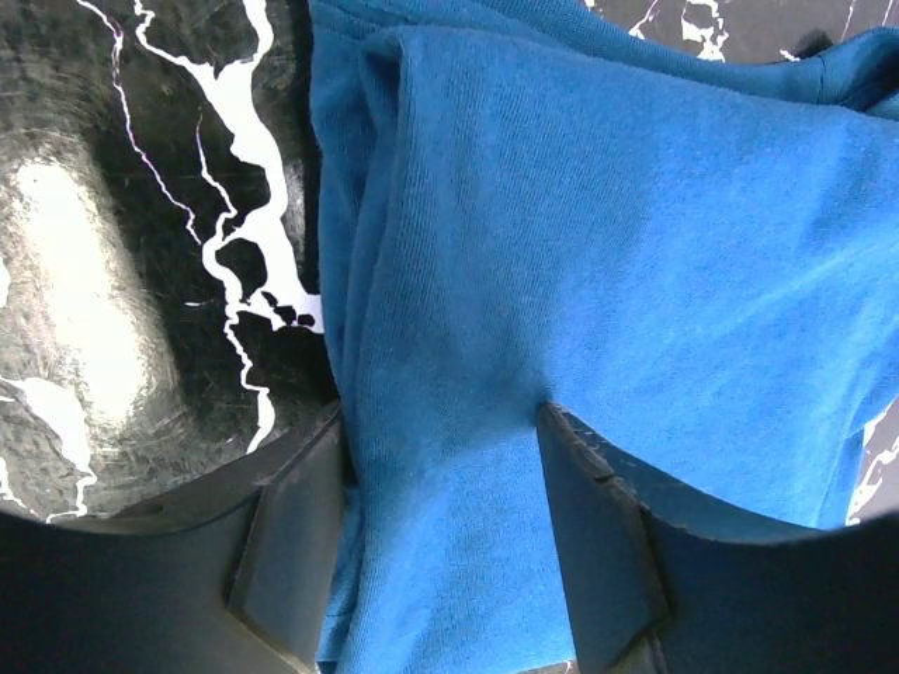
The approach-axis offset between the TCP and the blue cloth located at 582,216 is 21 mm.
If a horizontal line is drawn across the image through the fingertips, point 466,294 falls above it.
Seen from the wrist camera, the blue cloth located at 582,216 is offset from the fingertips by 32 mm right.
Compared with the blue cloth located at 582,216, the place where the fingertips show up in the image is lower.
